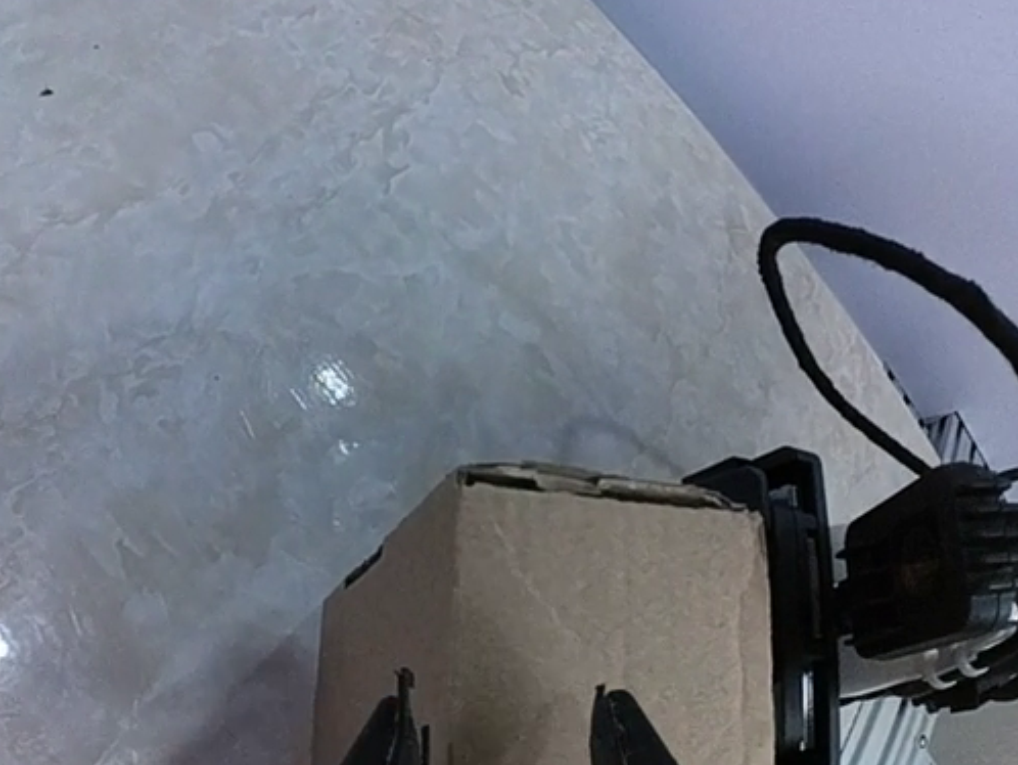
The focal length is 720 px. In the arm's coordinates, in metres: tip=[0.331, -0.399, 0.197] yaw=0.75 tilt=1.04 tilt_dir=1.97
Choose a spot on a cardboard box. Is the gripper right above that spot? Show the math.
Cardboard box: at (532, 586)
Spot straight below the gripper: (458, 721)
Gap right in the picture ≈ 0.013 m
Gap up in the picture ≈ 0.023 m
Picture right, in the arm's axes = (cos(yaw), sin(yaw)) = (cos(0.75), sin(0.75)) = (0.732, 0.682)
Picture up, in the arm's axes = (-sin(yaw), cos(yaw)) = (-0.682, 0.732)
Move = gap right * picture right + gap up * picture up = 0.013 * (0.732, 0.682) + 0.023 * (-0.682, 0.732) = (-0.006, 0.026) m
Goal = tip + move = (0.331, -0.399) + (-0.006, 0.026) = (0.325, -0.373) m
Distance to move = sqrt((-0.006)^2 + 0.026^2) = 0.027 m
Lined up (within 0.02 m)? 0.027 >= 0.02, so no
